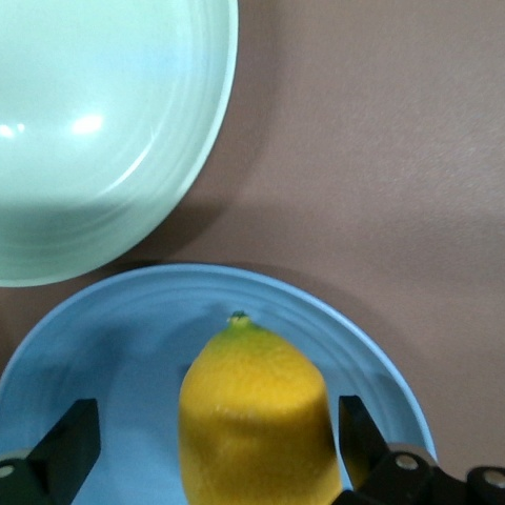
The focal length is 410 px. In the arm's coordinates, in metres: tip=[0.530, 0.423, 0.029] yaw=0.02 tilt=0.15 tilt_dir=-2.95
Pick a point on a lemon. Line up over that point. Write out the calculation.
Lemon: pixel (257, 444)
Spot straight below the gripper: (219, 402)
Offset right in the picture ≈ 0.019 m
Offset up in the picture ≈ 0.004 m
Picture right, in the arm's axes = (cos(yaw), sin(yaw)) = (cos(0.02), sin(0.02)) = (1.000, 0.020)
Picture up, in the arm's axes = (-sin(yaw), cos(yaw)) = (-0.020, 1.000)
Move = offset right × picture right + offset up × picture up = 0.019 × (1.000, 0.020) + 0.004 × (-0.020, 1.000) = (0.019, 0.004) m
Goal = tip + move = (0.530, 0.423) + (0.019, 0.004) = (0.549, 0.427) m
Length of the move = √(0.019² + 0.004²) = 0.019 m
Lined up before moving (within 0.02 m)? 0.019 < 0.02, so yes
